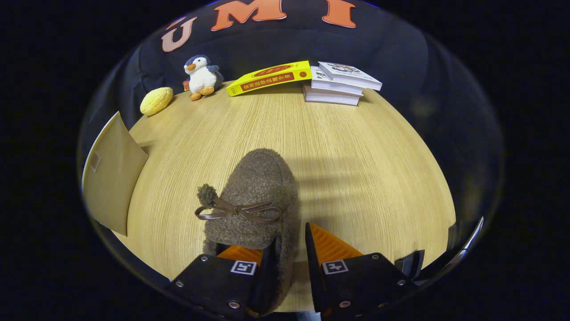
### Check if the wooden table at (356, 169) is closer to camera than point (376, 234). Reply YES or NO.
NO

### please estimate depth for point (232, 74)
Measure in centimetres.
about 54.2 cm

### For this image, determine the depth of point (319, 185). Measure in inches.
about 8.1 in

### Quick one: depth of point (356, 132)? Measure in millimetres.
about 280 mm

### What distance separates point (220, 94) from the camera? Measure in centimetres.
about 41.1 cm

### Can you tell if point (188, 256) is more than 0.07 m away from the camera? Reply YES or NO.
YES

